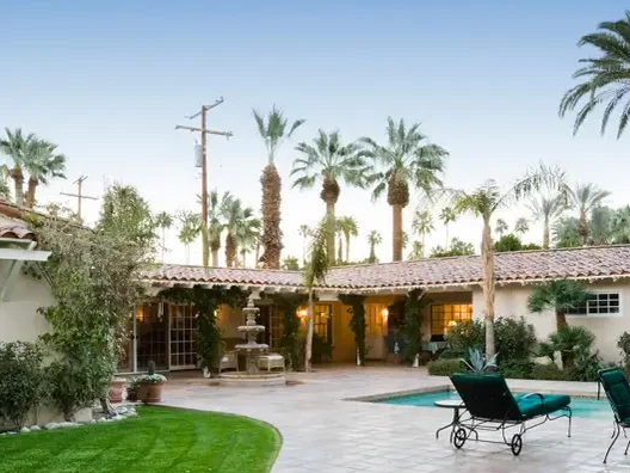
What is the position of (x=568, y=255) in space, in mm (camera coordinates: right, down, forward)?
(7224, 526, 22999)

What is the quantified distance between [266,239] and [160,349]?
45.1 feet

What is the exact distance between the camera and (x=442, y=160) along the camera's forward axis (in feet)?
121

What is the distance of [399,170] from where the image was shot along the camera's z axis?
37.0 meters

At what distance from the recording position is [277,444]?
9.79 m

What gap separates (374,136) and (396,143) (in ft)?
3.80

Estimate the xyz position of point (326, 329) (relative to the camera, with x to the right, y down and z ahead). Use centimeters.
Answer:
(38, 304, 2661)

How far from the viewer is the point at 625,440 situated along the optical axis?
9647 millimetres

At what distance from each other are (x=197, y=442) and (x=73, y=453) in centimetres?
151

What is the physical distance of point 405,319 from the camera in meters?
25.6

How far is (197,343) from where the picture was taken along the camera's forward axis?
2191 cm

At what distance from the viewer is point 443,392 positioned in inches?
685

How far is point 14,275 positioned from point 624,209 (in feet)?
130

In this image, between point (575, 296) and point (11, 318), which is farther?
point (575, 296)

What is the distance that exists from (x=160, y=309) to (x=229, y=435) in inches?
479

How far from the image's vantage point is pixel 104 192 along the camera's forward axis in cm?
1229

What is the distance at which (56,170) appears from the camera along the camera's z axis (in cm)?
3839

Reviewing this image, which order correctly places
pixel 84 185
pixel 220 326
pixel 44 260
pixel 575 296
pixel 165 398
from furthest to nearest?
1. pixel 84 185
2. pixel 220 326
3. pixel 575 296
4. pixel 165 398
5. pixel 44 260

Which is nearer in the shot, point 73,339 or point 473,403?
point 473,403

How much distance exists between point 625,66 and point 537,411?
12253 mm

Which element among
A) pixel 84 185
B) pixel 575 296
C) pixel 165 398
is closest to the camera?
pixel 165 398

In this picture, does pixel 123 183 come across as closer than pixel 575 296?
Yes

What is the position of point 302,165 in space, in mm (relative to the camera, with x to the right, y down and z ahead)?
(-591, -3379, 38571)
